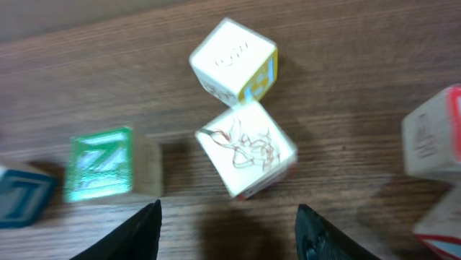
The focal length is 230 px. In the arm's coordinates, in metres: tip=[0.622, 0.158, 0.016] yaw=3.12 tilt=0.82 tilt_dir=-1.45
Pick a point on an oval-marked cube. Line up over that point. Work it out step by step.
Oval-marked cube: pixel (27, 185)
Where the gripper would land: (234, 216)
Offset right in the picture ~ -0.107 m
Offset up in the picture ~ 0.014 m
Picture right, in the arm's axes = (cos(yaw), sin(yaw)) = (cos(3.12), sin(3.12)) = (-1.000, 0.022)
Picture up, in the arm's axes = (-sin(yaw), cos(yaw)) = (-0.022, -1.000)
Move = offset right * picture right + offset up * picture up = -0.107 * (-1.000, 0.022) + 0.014 * (-0.022, -1.000) = (0.107, -0.016) m
New position = tip + move = (0.622, 0.158) + (0.107, -0.016) = (0.729, 0.142) m
Length of the move = sqrt(0.107**2 + (-0.016)**2) = 0.108 m
Already lined up (within 0.02 m)? 0.108 >= 0.02, so no
